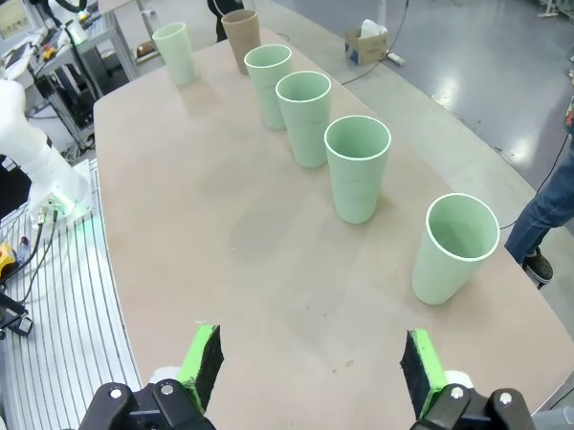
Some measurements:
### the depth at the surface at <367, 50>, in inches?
88.4 in

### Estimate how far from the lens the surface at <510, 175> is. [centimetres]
162.8 cm

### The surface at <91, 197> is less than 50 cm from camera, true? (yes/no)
No

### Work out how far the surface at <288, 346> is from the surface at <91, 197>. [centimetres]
74.9 cm

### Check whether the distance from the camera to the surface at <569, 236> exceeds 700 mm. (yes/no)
Yes

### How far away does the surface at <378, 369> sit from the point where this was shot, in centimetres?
41.1 cm

